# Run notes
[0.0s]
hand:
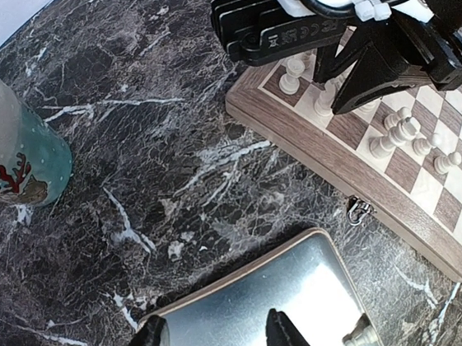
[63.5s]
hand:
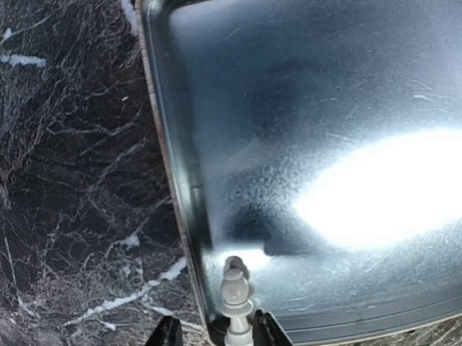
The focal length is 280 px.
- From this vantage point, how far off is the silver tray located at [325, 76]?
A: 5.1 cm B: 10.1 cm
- B
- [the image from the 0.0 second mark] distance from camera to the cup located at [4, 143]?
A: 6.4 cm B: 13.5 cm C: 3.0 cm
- B
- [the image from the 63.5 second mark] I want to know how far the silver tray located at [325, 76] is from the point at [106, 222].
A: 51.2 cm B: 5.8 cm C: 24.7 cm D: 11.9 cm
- D
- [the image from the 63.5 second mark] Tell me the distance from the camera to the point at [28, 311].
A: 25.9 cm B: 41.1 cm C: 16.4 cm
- C
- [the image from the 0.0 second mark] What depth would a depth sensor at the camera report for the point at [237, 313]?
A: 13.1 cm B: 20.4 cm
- B
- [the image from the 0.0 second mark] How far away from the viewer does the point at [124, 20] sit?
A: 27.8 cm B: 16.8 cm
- A
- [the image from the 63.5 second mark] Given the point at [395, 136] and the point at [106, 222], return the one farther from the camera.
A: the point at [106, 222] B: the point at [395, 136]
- A
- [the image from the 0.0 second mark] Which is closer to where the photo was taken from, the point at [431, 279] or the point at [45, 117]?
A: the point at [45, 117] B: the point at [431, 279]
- B
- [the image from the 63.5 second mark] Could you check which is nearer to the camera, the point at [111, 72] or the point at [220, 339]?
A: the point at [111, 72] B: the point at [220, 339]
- A
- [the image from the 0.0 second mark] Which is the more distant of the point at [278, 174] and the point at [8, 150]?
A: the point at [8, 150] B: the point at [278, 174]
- B
